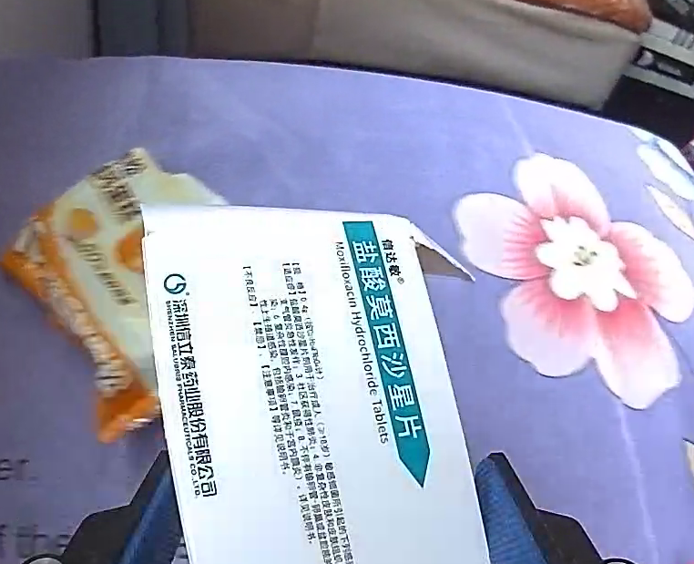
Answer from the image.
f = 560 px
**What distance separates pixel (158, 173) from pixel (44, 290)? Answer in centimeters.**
approx. 7.5 cm

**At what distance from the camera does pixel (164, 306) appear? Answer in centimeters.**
approx. 9.9 cm

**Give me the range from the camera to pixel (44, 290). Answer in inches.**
approx. 8.2 in

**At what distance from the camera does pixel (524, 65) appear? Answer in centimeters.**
approx. 98.0 cm

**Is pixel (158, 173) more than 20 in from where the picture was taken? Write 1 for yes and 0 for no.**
0

